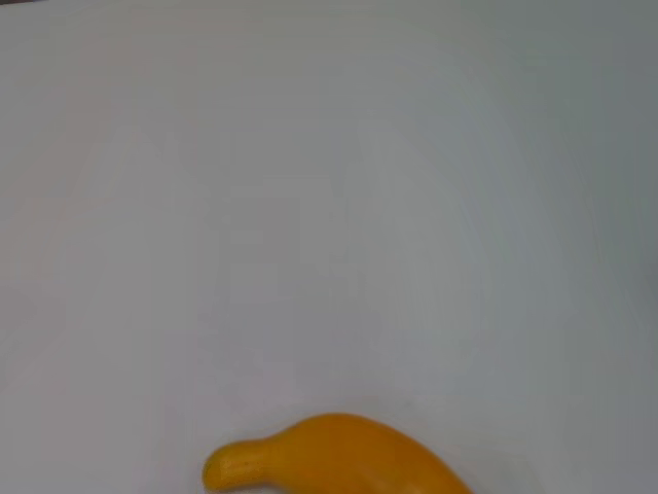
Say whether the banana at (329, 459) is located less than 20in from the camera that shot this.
Yep.
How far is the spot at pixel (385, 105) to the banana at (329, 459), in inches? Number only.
9
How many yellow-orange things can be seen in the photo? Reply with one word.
One
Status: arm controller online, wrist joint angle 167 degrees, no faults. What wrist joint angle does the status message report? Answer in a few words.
167 degrees
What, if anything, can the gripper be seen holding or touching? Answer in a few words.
Nothing; no gripper is visible
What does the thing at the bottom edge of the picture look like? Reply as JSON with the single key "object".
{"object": "banana"}
